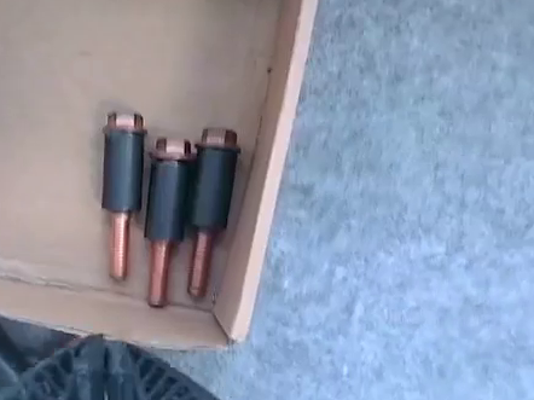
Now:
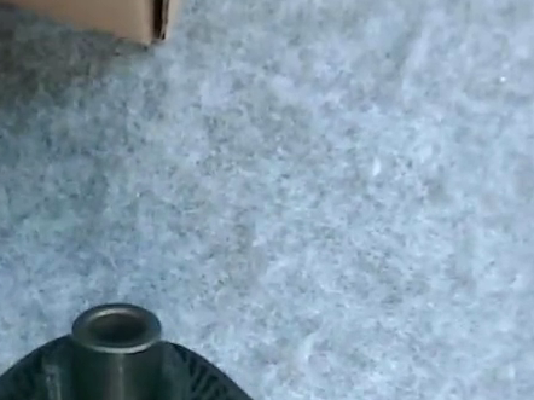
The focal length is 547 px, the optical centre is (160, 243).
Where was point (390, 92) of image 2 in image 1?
[346, 330]
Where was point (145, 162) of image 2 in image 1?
[227, 375]
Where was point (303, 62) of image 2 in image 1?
[300, 320]
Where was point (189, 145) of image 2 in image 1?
[248, 365]
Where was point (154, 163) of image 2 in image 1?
[232, 375]
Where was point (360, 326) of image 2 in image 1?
out of view
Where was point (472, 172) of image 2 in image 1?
[396, 366]
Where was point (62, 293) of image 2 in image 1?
out of view
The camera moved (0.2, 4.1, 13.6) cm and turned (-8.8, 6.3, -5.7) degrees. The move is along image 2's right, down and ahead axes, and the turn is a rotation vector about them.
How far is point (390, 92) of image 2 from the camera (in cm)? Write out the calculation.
In image 1: (346, 330)
Lens distortion: small
Corrected for the turn = (346, 330) rotated by (8.8, -6.3, 5.7) degrees = (274, 258)
Shift in y = 258 - 92 = 166 px
Pixels from centre = 258 - 243 = 15 px
Depth = (focal length · move down - pixels from centre · move ahead) / shift = (547 · 4.1 - 15 · 13.6) / 166 = (2242.7 - 204) / 166 = 2038.7 / 166 = 12.3 cm
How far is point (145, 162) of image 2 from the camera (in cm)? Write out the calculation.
In image 1: (227, 375)
Lens distortion: small
Corrected for the turn = (227, 375) rotated by (8.8, -6.3, 5.7) degrees = (157, 291)
Shift in y = 291 - 162 = 129 px
Pixels from centre = 291 - 243 = 48 px
Depth = (focal length · move down - pixels from centre · move ahead) / shift = (547 · 4.1 - 48 · 13.6) / 129 = (2242.7 - 652.8) / 129 = 1589.9 / 129 = 12.3 cm
